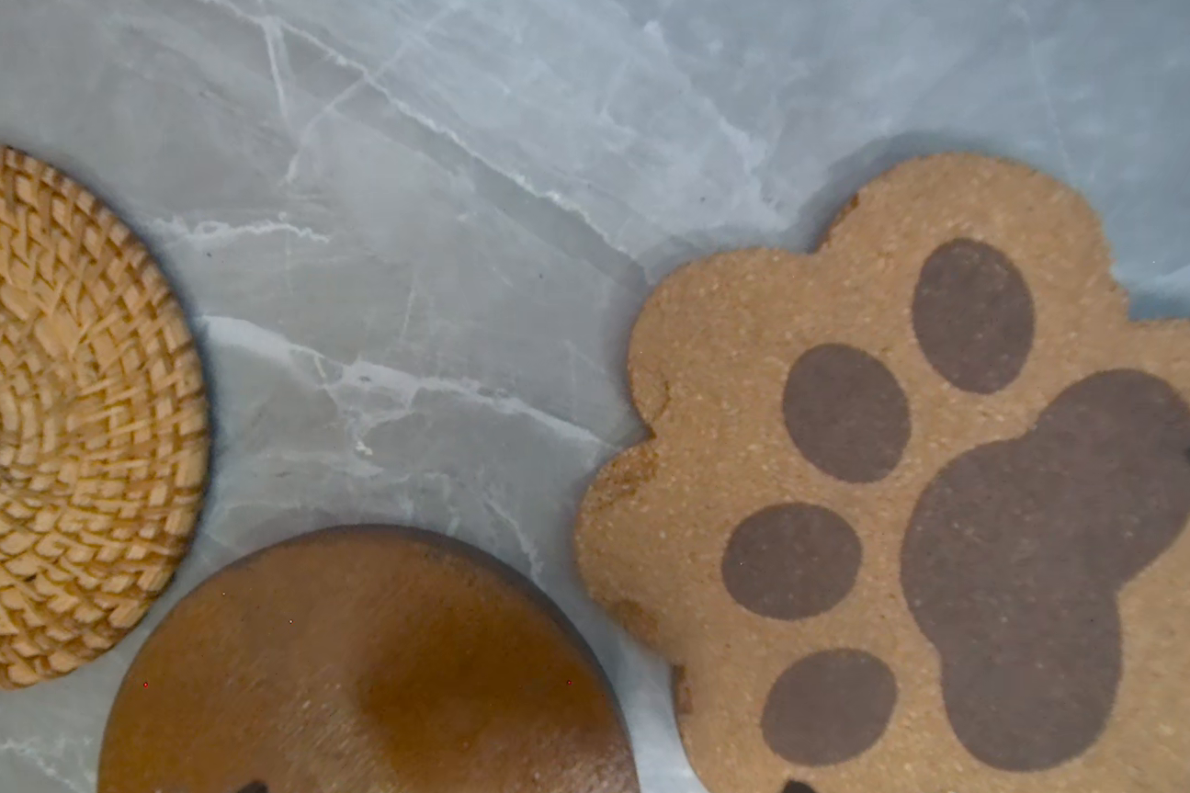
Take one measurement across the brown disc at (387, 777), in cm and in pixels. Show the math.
Physical span ≈ 10.8 cm
Edge pixels: (96, 777), (638, 777)
Apparent span = 638 − 96 = 542 px
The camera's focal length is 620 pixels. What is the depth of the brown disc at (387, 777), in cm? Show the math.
Depth = focal length × physical span ÷ apparent span = 620 × 10.8 ÷ 542 = 12.4 cm
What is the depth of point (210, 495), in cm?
13.1
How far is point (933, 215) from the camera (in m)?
0.107
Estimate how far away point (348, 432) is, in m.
0.127
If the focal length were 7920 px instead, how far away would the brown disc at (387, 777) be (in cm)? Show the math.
Depth = focal length × physical span ÷ apparent span = 7920 × 10.8 ÷ 542 = 157.8 cm
